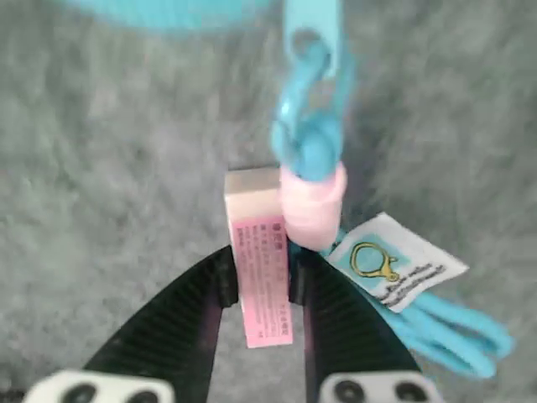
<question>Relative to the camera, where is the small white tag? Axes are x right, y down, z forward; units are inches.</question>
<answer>(1.4, 0.7, 4.9)</answer>
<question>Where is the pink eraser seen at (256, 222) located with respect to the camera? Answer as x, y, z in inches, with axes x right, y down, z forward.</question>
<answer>(-0.2, 0.2, 4.3)</answer>
